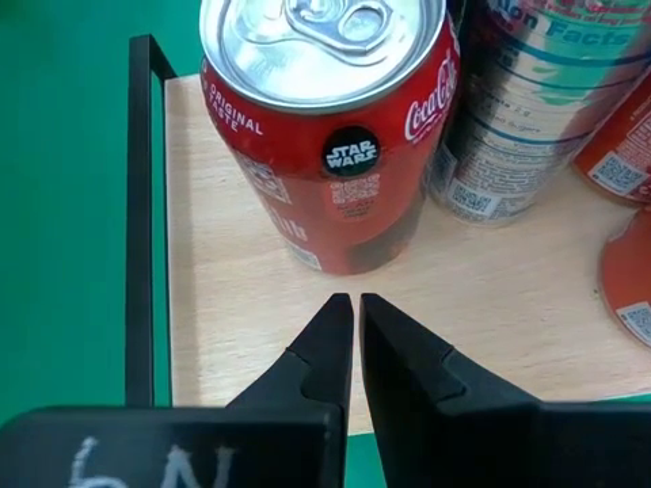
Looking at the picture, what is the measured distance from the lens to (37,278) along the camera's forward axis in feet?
1.238

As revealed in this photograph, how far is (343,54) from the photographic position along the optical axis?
0.307ft

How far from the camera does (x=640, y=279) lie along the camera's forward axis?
0.161 metres

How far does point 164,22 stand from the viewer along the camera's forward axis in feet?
1.480

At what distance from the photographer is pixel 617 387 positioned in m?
0.178

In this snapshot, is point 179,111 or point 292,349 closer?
point 292,349

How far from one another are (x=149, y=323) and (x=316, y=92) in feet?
0.405

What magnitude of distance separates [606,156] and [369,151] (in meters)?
0.132

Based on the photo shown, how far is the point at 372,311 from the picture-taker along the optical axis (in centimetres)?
9.3

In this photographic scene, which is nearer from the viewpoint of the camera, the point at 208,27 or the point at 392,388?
the point at 392,388

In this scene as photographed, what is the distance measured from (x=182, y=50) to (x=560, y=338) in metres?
0.421

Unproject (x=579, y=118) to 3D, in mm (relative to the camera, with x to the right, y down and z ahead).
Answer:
(72, -36, 124)

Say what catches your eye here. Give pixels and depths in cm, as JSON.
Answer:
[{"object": "red cola can", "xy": [330, 129], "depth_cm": 9.4}]

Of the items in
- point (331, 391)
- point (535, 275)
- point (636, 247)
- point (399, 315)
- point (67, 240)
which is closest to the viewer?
point (331, 391)

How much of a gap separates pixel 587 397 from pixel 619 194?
0.088m

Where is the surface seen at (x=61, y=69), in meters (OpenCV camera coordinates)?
(-0.274, -0.181, 0.447)

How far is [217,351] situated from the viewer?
0.200 metres

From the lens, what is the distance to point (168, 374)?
0.654ft
